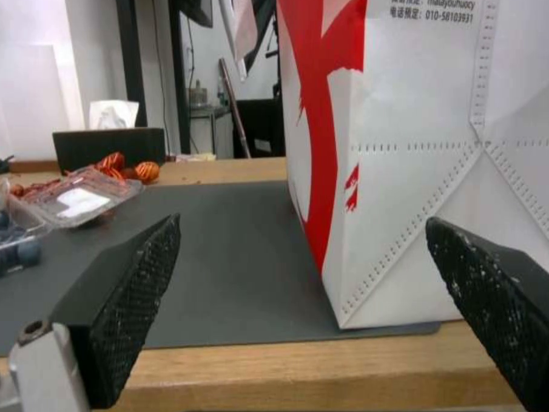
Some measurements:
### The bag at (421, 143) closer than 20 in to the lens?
yes

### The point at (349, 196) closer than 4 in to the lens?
no

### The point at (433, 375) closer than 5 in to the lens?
no

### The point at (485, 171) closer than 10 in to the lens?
yes

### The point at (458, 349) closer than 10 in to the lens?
yes

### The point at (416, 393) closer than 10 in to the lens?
yes

